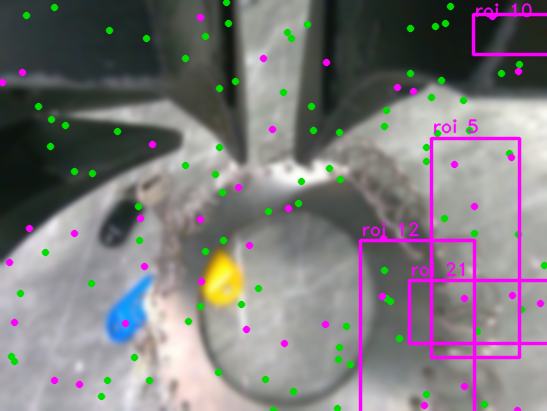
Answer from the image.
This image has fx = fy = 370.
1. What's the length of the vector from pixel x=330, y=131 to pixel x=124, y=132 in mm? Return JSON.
{"answer_mm": 127}
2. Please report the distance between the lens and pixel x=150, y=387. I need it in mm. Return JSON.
{"answer_mm": 192}
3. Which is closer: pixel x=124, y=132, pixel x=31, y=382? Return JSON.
{"answer": "pixel x=124, y=132"}
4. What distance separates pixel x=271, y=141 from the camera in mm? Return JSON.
{"answer_mm": 209}
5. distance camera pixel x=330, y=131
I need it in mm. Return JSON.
{"answer_mm": 105}
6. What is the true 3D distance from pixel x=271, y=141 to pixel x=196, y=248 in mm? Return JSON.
{"answer_mm": 73}
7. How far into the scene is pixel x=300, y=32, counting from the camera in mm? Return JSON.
{"answer_mm": 226}
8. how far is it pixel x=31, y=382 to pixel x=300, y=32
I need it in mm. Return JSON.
{"answer_mm": 283}
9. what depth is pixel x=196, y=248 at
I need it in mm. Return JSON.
{"answer_mm": 199}
